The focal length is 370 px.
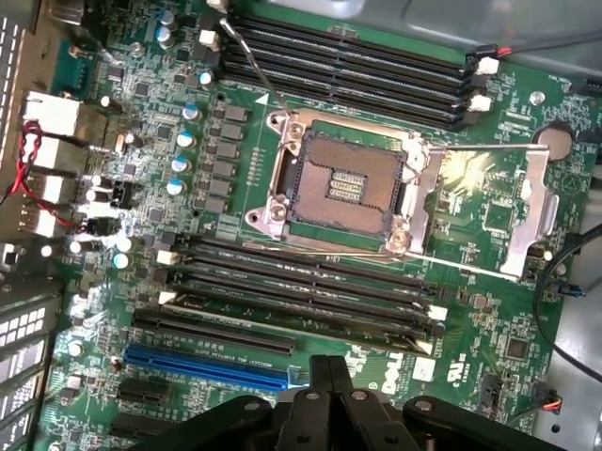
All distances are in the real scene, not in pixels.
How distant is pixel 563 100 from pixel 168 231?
0.782ft

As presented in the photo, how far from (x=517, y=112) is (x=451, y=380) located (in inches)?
6.42

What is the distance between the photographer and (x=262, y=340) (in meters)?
0.203

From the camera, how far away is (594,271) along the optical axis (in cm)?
22.5

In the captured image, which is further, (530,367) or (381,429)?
(530,367)

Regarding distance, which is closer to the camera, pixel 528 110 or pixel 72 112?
pixel 72 112

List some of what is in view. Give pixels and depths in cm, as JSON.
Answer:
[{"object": "empty processor socket", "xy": [341, 183], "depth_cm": 21.1}]

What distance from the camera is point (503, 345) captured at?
0.719ft

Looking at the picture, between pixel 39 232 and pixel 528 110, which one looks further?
pixel 528 110

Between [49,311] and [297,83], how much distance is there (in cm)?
18.5

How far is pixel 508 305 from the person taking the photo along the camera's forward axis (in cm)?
21.8

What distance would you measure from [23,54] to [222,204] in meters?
0.113

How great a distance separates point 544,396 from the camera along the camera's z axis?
0.209 meters

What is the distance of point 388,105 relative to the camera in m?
0.208

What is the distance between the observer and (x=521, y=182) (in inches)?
8.52

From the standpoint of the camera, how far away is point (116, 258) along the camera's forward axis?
0.654 ft

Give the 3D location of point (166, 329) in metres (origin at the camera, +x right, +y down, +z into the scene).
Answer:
(-0.072, 0.054, 0.200)

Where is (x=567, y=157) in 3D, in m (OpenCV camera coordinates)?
(0.158, -0.043, 0.216)
